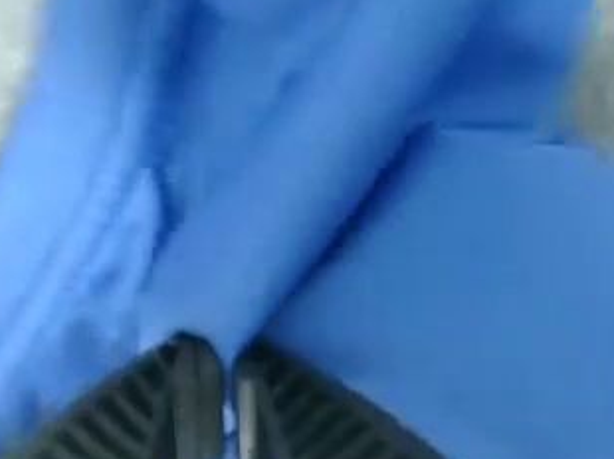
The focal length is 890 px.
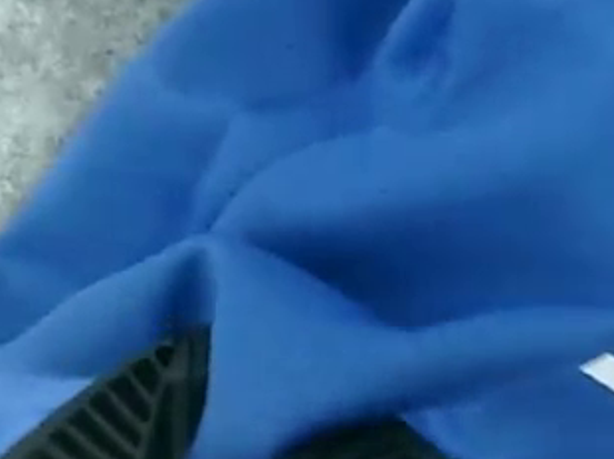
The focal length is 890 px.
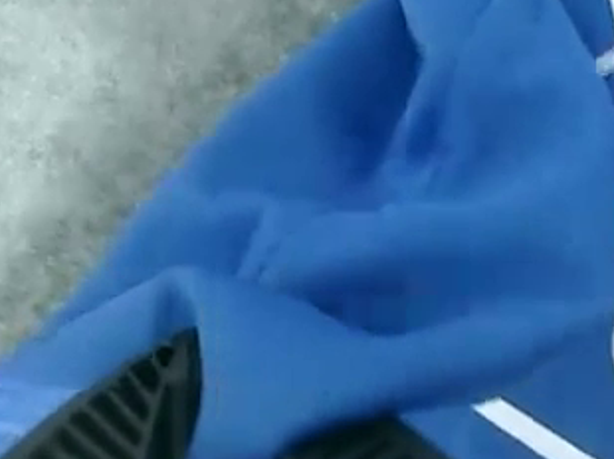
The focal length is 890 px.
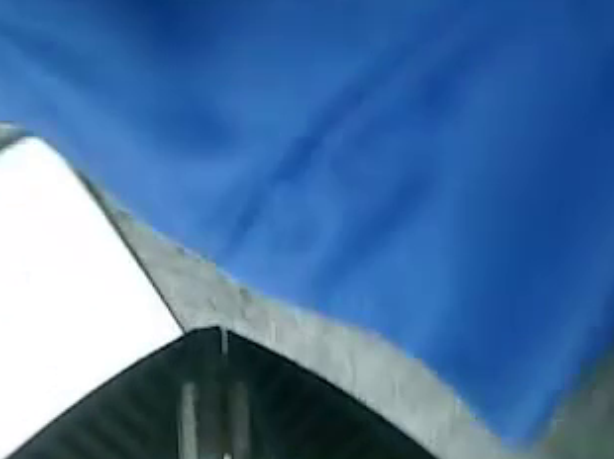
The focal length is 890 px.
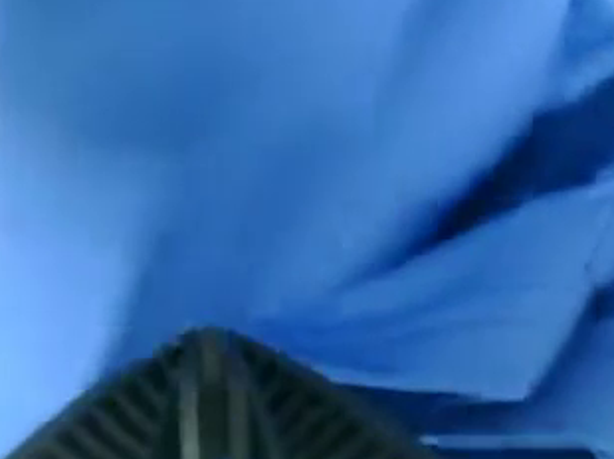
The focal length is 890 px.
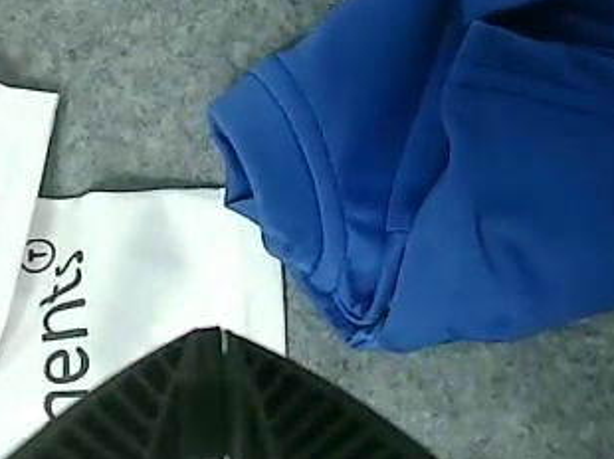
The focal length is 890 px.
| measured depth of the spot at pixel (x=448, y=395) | 26.8 centimeters. |
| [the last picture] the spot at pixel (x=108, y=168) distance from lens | 28.5 centimeters. |
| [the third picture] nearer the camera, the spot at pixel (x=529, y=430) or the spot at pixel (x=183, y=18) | The spot at pixel (x=529, y=430). |
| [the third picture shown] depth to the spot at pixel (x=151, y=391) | 11.7 centimeters. |
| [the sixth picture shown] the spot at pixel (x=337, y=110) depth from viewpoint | 25.5 centimeters. |
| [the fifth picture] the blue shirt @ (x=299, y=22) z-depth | 15.3 centimeters. |
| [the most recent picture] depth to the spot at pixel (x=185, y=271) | 27.2 centimeters. |
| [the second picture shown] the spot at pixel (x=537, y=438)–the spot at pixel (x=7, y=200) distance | 10.2 centimeters. |
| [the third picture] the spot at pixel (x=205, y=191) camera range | 14.5 centimeters. |
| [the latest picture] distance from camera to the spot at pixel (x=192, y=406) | 11.9 centimeters. |
